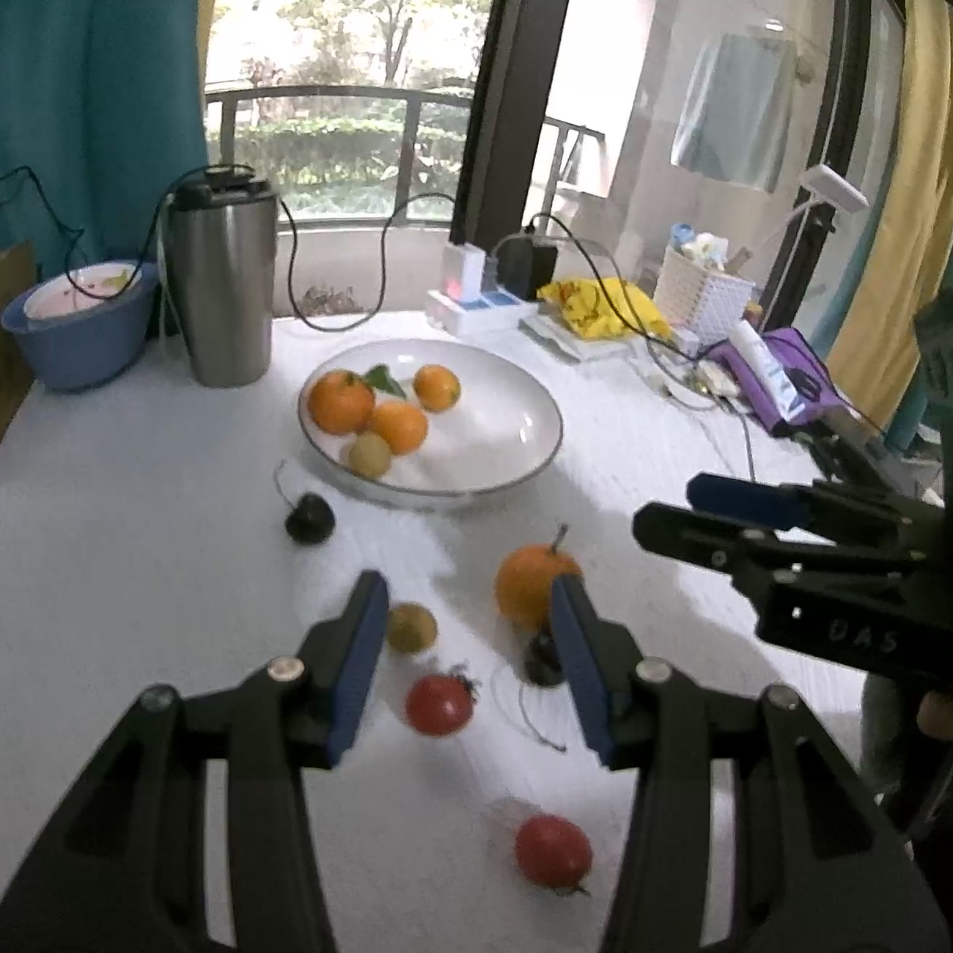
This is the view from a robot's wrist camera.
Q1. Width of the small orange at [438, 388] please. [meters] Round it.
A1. Close to 0.03 meters.

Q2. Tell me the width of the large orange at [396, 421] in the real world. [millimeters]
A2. That'd be about 34 millimeters.

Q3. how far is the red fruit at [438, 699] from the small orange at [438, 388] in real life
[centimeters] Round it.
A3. 21 centimeters or so.

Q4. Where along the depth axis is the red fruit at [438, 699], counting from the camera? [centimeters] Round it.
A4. That's 16 centimeters.

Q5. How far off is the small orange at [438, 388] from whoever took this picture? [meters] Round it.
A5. Approximately 0.31 meters.

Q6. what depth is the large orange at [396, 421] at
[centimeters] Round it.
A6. Approximately 27 centimeters.

